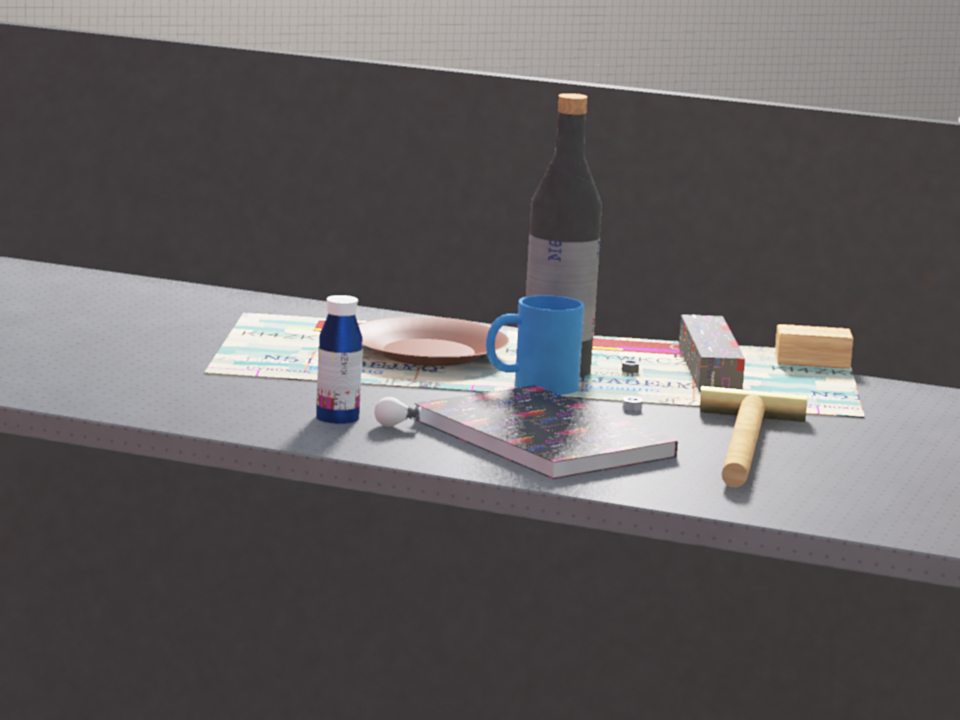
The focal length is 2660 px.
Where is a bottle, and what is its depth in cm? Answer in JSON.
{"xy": [567, 224], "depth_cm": 282.3}
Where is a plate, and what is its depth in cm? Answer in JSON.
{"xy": [429, 340], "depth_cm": 298.1}
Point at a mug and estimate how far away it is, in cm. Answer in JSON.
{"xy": [543, 343], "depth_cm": 278.3}
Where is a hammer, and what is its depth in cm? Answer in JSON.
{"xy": [748, 422], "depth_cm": 264.7}
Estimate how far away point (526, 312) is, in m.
2.787
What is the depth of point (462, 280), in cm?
347.4
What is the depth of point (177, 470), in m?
3.686
